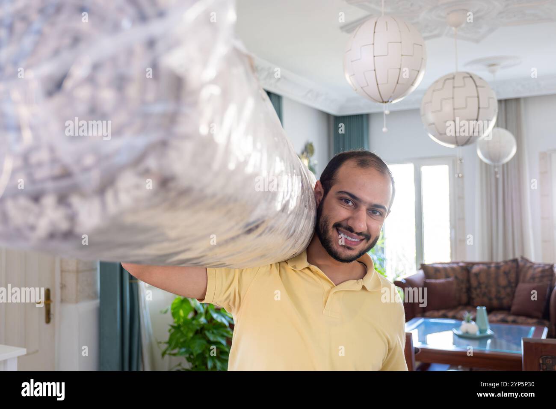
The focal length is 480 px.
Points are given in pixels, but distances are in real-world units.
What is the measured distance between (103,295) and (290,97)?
12.3ft

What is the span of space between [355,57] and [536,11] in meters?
2.53

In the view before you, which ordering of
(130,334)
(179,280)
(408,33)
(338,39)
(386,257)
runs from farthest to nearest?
1. (386,257)
2. (338,39)
3. (130,334)
4. (408,33)
5. (179,280)

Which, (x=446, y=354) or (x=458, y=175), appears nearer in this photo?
(x=446, y=354)

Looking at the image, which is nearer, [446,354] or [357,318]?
[357,318]

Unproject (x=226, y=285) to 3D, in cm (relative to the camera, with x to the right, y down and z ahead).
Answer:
(-11, 17, 99)

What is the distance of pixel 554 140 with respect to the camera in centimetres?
646

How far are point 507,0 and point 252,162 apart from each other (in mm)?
4188

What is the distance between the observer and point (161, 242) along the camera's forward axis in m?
0.25

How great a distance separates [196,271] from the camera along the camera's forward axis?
884 mm

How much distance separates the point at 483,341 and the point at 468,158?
11.8 feet

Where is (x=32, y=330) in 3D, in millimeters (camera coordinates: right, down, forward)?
(-1710, 881, 3320)

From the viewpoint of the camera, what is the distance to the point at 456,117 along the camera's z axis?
9.28ft

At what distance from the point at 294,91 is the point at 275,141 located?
609cm

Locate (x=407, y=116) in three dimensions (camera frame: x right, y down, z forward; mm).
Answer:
(1995, -1362, 7344)

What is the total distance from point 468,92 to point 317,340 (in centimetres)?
228

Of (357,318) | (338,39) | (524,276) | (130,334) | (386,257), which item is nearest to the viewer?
(357,318)

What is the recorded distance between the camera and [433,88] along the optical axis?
2941 millimetres

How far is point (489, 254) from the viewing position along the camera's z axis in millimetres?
6785

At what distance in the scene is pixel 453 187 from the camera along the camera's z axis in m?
7.04

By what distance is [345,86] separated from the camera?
656 centimetres

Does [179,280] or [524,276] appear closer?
[179,280]

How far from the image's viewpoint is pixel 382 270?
6488 mm
